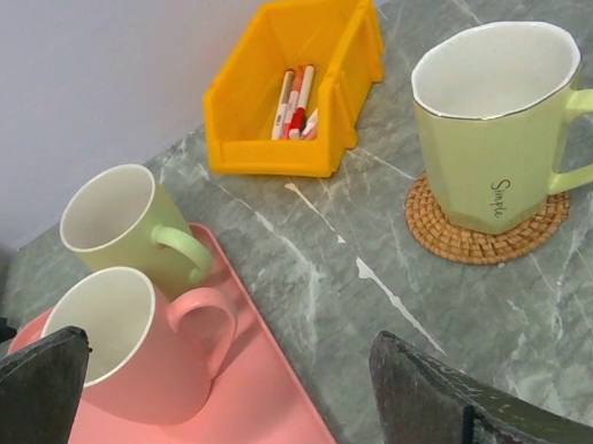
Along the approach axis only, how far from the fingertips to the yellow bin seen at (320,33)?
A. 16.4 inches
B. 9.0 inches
A. 16.4 inches
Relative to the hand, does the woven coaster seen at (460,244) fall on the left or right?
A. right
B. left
A. right
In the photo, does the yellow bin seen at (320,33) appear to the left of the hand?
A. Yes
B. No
B. No
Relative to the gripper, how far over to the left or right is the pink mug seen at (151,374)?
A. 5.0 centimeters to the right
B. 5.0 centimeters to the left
B. 5.0 centimeters to the left
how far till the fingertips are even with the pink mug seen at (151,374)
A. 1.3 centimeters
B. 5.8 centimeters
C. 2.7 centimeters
B. 5.8 centimeters
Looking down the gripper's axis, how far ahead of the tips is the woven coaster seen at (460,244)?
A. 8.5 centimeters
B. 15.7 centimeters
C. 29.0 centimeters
B. 15.7 centimeters
